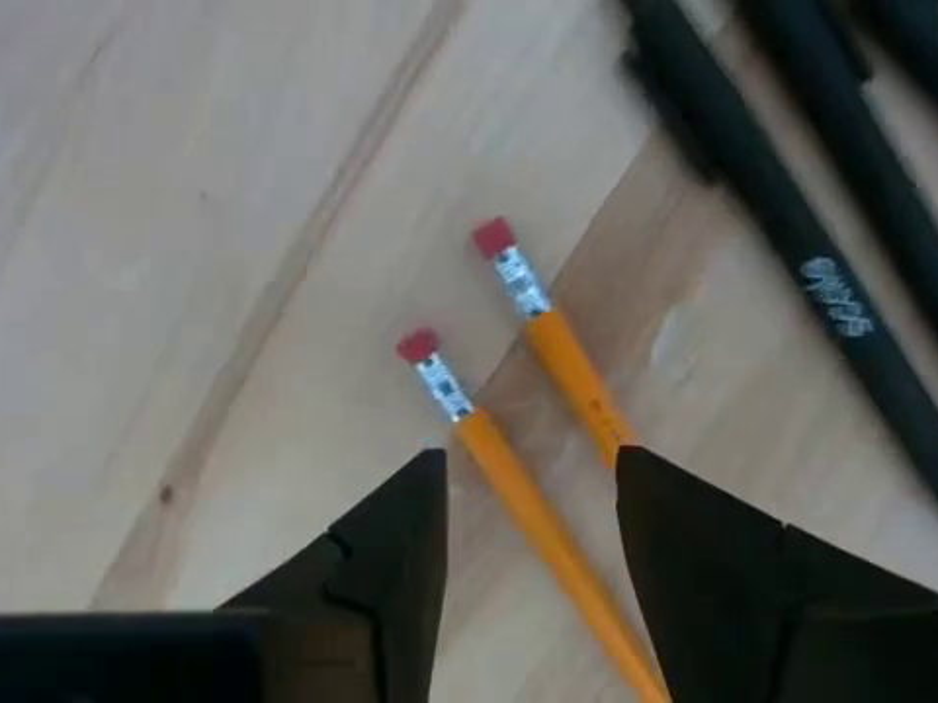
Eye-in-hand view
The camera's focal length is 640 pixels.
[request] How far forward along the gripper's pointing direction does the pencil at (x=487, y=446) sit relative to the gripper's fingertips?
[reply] 16 millimeters
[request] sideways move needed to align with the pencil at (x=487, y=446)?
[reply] left: 6 millimeters
